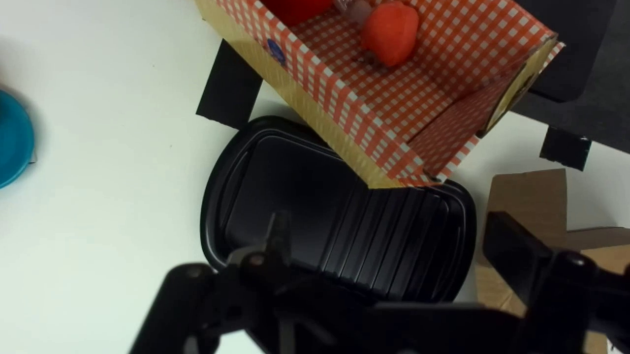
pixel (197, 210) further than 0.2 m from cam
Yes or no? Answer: yes
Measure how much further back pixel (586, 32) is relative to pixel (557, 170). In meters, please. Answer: 0.107 m
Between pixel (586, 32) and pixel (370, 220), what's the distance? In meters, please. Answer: 0.341 m
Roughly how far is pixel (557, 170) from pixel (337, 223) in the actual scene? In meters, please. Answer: 0.202 m
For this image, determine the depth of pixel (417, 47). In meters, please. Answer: 0.353 m
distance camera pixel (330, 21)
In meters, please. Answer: 0.355 m
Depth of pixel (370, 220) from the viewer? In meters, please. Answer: 0.365 m
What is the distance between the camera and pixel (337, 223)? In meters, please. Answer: 0.364 m
